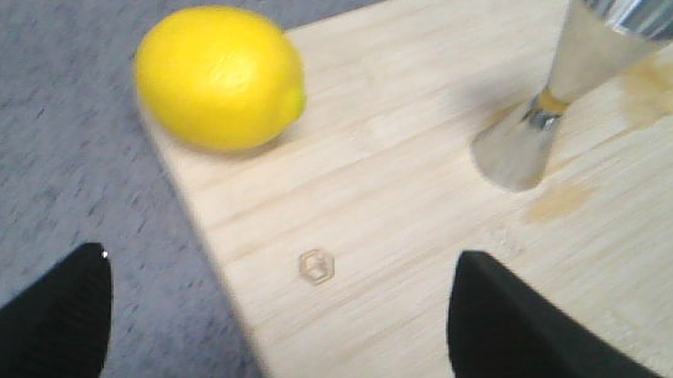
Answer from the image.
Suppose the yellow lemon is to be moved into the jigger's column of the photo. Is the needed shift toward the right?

Yes.

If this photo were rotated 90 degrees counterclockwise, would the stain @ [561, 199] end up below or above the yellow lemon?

Above.

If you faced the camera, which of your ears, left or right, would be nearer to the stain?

Left.

